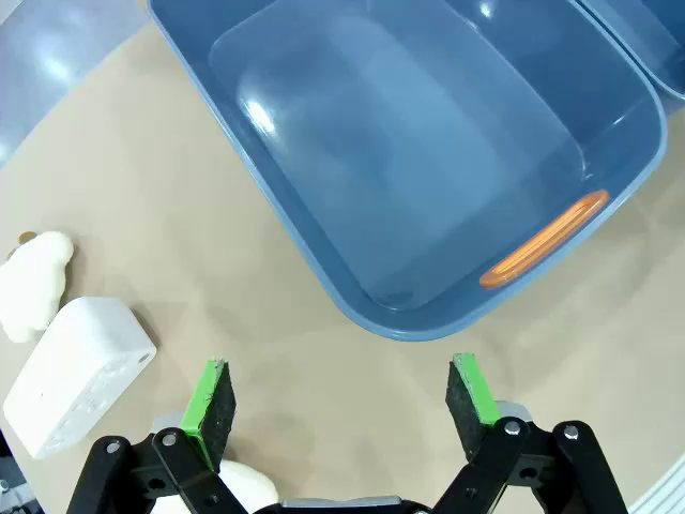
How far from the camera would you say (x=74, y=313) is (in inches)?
7.78

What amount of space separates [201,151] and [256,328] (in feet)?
0.45

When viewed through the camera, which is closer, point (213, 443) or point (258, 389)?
point (213, 443)

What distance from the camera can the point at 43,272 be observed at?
0.794ft

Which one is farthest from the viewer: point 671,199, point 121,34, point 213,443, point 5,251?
point 121,34

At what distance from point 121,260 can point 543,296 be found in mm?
306

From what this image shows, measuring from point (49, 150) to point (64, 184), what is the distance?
0.05 metres

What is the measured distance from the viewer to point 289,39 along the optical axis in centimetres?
27.0

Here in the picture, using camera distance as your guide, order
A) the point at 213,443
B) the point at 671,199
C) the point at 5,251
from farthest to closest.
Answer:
the point at 5,251 > the point at 671,199 > the point at 213,443

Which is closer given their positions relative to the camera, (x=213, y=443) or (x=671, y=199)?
(x=213, y=443)

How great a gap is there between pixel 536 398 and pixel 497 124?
18.9 cm

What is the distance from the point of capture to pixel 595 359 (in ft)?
0.73

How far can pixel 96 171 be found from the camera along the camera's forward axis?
0.28 m

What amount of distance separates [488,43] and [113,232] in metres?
0.33

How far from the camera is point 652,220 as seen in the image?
0.23m

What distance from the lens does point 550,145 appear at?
24.0 centimetres

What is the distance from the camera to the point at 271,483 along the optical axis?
0.698ft

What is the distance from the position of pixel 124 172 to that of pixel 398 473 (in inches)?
12.03

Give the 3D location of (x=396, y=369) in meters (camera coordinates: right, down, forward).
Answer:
(0.034, 0.068, 0.237)

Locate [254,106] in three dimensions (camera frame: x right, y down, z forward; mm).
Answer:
(-65, -115, 266)

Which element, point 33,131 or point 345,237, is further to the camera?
point 33,131

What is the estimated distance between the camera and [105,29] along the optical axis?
1326 mm

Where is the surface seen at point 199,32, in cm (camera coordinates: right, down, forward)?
(-10.9, -17.6, 24.7)
